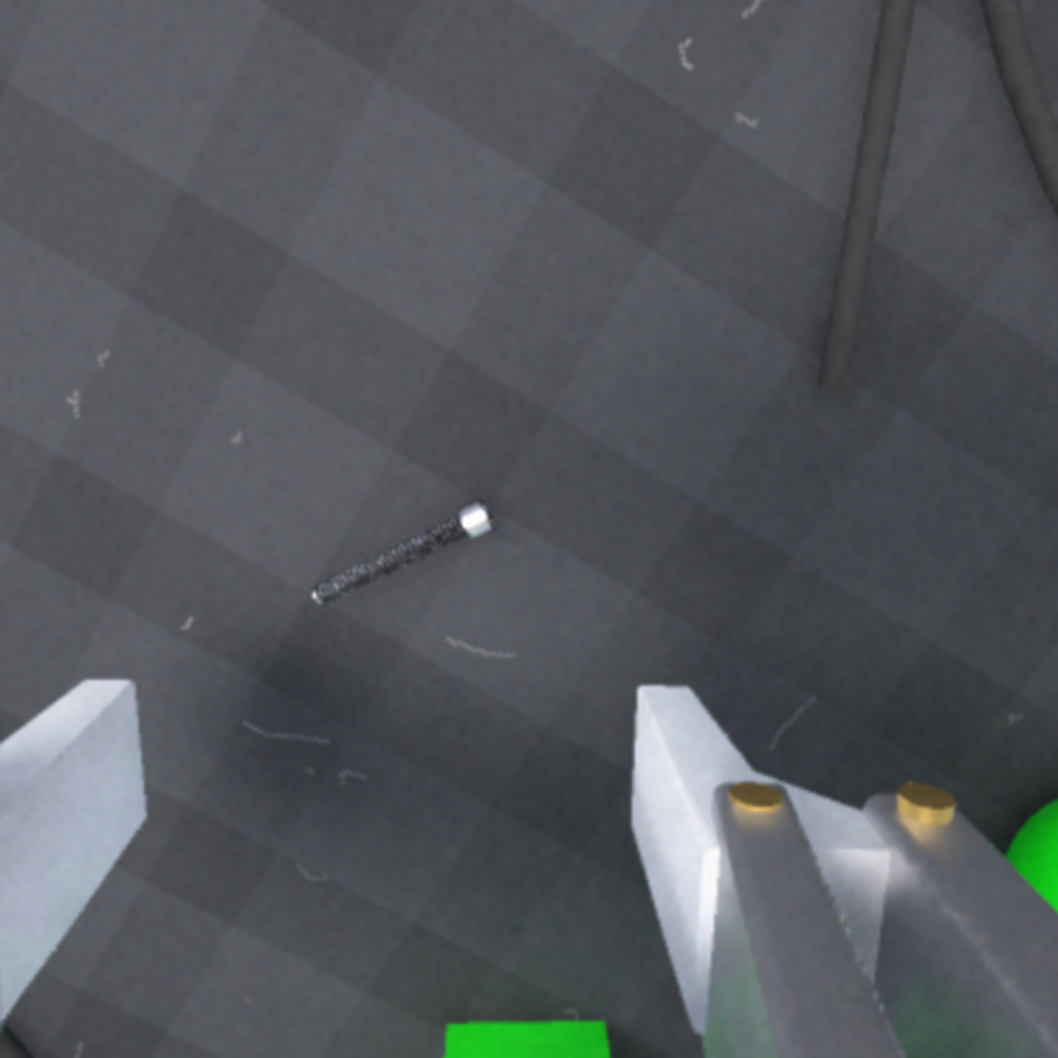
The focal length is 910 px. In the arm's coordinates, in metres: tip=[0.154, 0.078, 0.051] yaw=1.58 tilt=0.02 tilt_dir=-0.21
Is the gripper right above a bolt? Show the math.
Bolt: pixel (407, 551)
Where the gripper would land: (417, 622)
Gap right in the image ≈ -0.001 m
Gap up in the image ≈ 0.014 m
Image right, in the arm's axes = (cos(yaw), sin(yaw)) = (cos(1.58), sin(1.58)) = (-0.009, 1.000)
Image up, in the arm's axes = (-sin(yaw), cos(yaw)) = (-1.000, -0.009)
Move = gap right · image right + gap up · image up = -0.001 · (-0.009, 1.000) + 0.014 · (-1.000, -0.009) = (-0.014, -0.001) m
New position = tip + move = (0.154, 0.078) + (-0.014, -0.001) = (0.140, 0.077) m
Length of the move = √((-0.014)² + (-0.001)²) = 0.014 m
Lined up (within 0.02 m)? 0.014 < 0.02, so yes
